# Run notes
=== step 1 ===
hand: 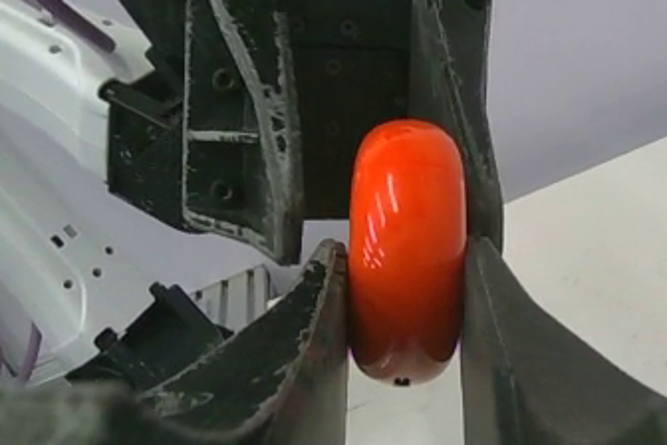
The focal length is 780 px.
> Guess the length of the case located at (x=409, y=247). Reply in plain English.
Approximately 4.6 centimetres.
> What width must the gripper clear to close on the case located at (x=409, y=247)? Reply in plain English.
Something like 1.9 centimetres.
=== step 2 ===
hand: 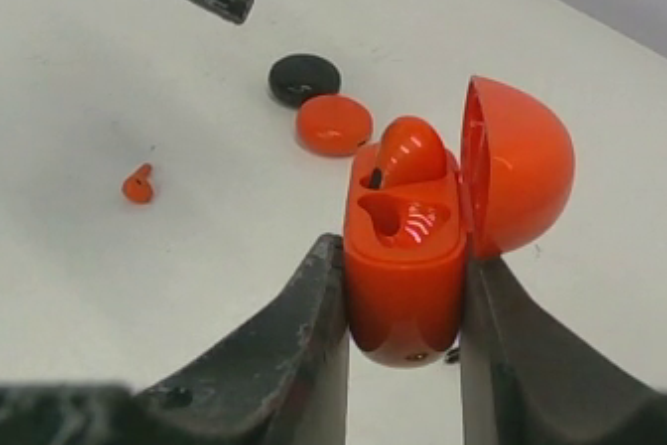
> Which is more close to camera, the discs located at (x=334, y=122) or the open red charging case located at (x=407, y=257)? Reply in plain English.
It looks like the open red charging case is nearer.
